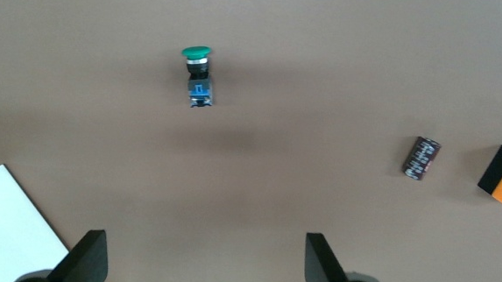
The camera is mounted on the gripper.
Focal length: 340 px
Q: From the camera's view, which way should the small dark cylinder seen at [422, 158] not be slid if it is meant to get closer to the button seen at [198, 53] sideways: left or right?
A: right
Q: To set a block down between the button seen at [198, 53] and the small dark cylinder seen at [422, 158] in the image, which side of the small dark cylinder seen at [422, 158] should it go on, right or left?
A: left
